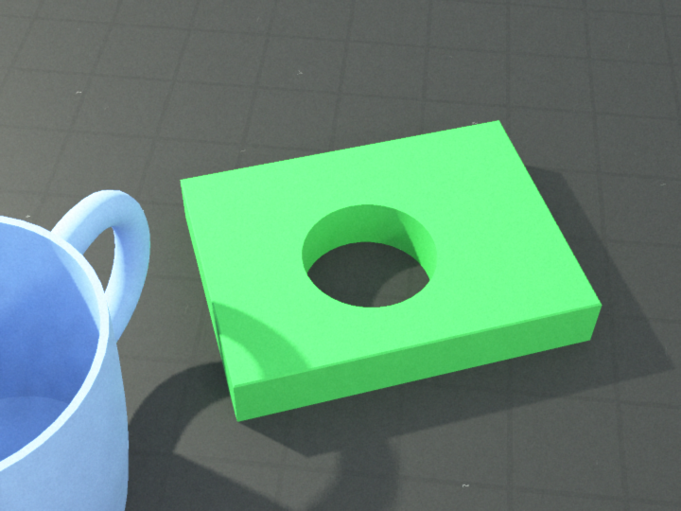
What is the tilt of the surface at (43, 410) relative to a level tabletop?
about 0 deg

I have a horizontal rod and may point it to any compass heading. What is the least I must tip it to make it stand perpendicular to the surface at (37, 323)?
about 5 deg

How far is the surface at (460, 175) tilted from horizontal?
about 0 deg

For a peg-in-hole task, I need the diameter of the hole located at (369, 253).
about 4.3 centimetres

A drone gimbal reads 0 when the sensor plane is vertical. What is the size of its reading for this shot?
about 50 deg

